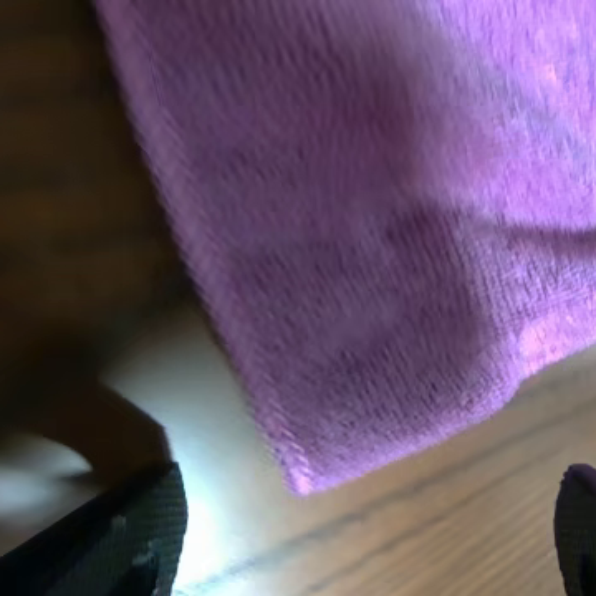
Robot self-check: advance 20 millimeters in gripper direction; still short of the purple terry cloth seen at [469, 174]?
yes
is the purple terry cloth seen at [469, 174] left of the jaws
no
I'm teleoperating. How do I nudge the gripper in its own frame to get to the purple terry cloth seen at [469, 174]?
22 millimeters to the right, 46 millimeters up, 40 millimeters forward
